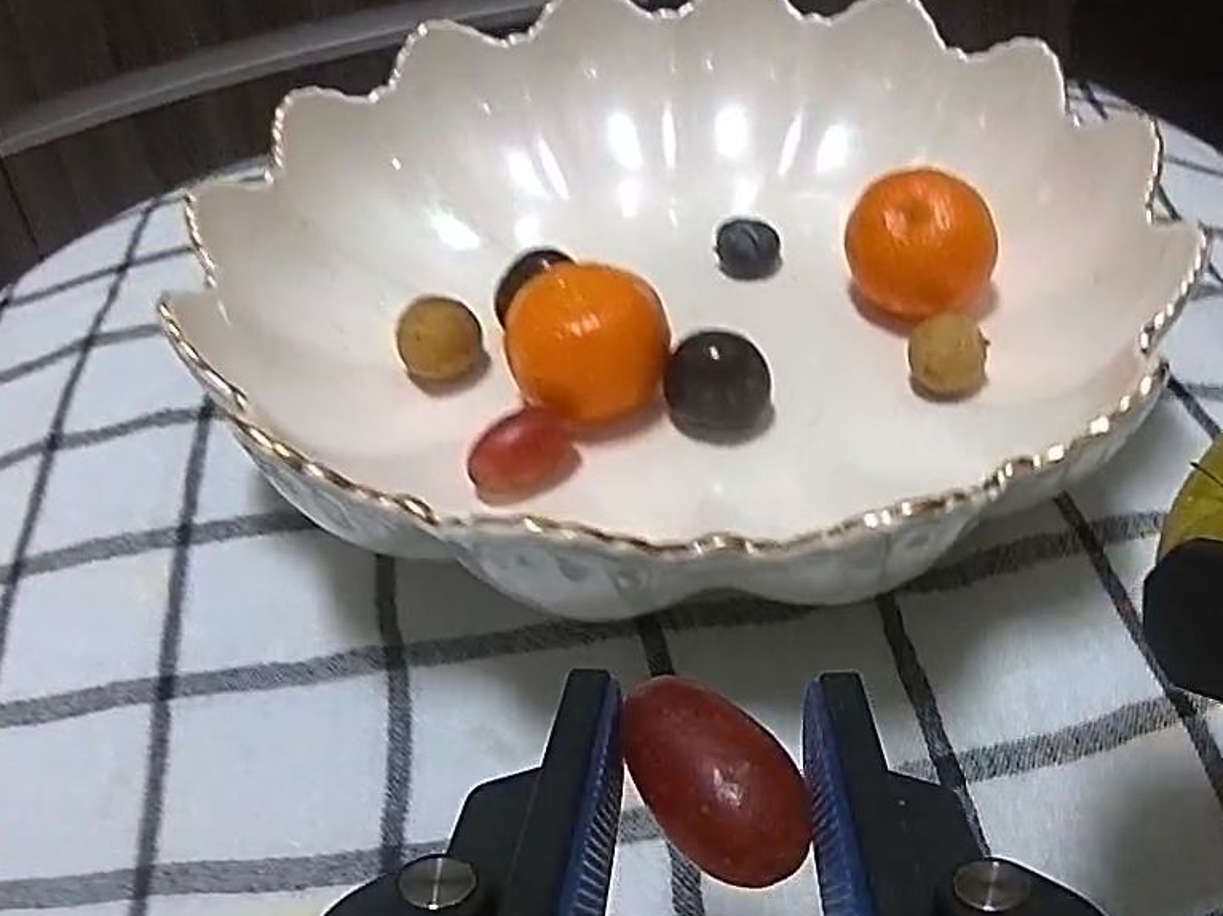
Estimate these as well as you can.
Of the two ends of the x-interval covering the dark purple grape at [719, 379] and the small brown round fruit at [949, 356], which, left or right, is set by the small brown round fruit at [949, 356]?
right
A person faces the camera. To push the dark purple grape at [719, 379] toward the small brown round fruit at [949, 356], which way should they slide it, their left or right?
left
